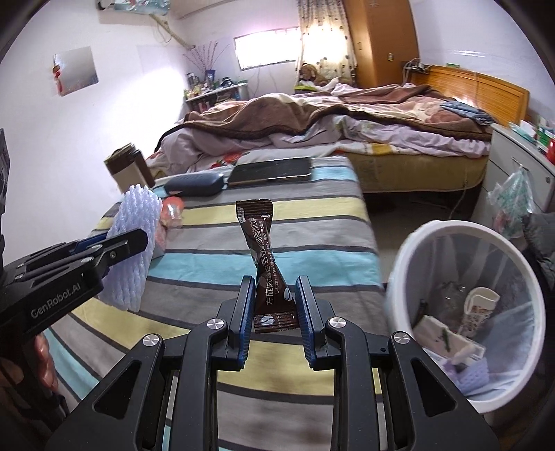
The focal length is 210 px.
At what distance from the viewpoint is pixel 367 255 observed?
0.208 metres

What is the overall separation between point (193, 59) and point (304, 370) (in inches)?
126.10

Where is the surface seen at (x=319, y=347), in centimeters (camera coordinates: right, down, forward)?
(1.7, 4.2, 6.7)

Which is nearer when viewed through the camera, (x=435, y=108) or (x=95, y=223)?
(x=435, y=108)

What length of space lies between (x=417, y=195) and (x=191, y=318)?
115.9 centimetres

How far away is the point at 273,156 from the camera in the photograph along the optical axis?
2.454 feet

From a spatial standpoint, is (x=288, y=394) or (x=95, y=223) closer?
(x=288, y=394)

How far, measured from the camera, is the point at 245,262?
0.767 feet

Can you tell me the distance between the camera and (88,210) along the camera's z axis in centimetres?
103.3

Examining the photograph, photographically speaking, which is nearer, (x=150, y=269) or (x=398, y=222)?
(x=150, y=269)

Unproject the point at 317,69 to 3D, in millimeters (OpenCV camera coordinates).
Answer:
(566, -1986, 2048)

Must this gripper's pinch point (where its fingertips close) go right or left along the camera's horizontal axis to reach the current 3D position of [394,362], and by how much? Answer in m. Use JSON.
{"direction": "right", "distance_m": 0.040}

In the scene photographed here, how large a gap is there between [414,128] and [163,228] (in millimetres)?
948

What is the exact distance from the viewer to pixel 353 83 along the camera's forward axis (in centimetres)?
205.3

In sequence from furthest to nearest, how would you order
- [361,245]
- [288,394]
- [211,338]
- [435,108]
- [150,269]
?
[435,108] > [150,269] > [361,245] > [288,394] > [211,338]

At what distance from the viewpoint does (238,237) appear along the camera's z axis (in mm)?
269

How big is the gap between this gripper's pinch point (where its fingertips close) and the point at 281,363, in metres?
0.070

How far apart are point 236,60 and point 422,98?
7.503 feet

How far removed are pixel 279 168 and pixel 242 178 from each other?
69 millimetres

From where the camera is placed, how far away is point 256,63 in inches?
83.43

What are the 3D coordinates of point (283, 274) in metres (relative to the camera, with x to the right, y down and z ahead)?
(0.012, 0.045, 0.210)

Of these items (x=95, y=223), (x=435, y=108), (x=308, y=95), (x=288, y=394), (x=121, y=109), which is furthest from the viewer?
(x=308, y=95)

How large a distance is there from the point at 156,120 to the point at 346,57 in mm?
2293

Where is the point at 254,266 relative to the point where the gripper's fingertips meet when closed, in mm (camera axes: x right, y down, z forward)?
(-20, 3, 98)

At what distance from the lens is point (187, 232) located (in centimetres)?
30.2

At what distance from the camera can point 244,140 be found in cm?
82.0

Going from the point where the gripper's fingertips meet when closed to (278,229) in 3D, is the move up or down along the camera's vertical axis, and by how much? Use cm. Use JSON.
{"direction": "up", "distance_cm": 3.7}
